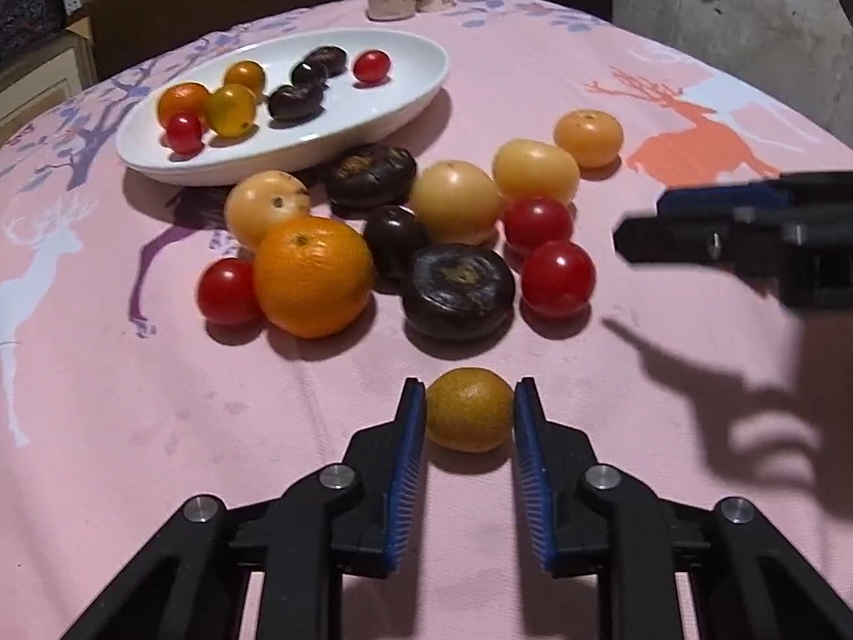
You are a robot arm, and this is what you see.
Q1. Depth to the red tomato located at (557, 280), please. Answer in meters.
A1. Its depth is about 0.161 m.

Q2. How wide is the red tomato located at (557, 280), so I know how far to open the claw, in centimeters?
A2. Just about 2.8 cm.

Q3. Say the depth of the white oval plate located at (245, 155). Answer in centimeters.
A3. Roughly 19.9 cm from the viewpoint.

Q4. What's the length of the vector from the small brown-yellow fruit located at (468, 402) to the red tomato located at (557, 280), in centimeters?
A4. Roughly 6.2 cm.

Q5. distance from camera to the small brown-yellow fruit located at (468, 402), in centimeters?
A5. That's 12.0 cm.

